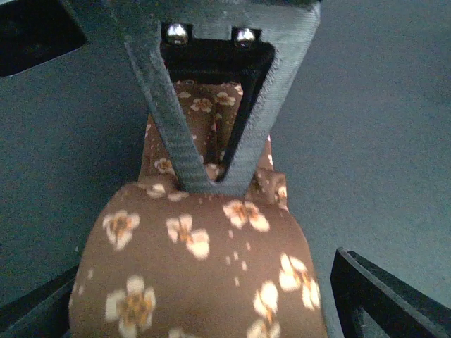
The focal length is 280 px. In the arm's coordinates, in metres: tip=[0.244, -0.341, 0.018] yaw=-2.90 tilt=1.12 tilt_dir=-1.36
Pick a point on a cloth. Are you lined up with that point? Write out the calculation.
Cloth: pixel (179, 264)
Where the gripper would land if it went straight down: (225, 280)
Offset right in the picture ≈ -0.012 m
Offset up in the picture ≈ -0.012 m, after correcting for the viewing angle (in raw pixels, the point is above the landing spot)
Picture right, in the arm's axes = (cos(yaw), sin(yaw)) = (cos(-2.90), sin(-2.90)) = (-0.971, -0.239)
Picture up, in the arm's axes = (-sin(yaw), cos(yaw)) = (0.239, -0.971)
Move = offset right × picture right + offset up × picture up = -0.012 × (-0.971, -0.239) + (-0.012) × (0.239, -0.971) = (0.009, 0.015) m
Target = tip + move = (0.244, -0.341) + (0.009, 0.015) = (0.253, -0.326) m
Length of the move = √(0.009² + 0.015²) = 0.017 m
Lined up (within 0.02 m)? 0.017 < 0.02, so yes
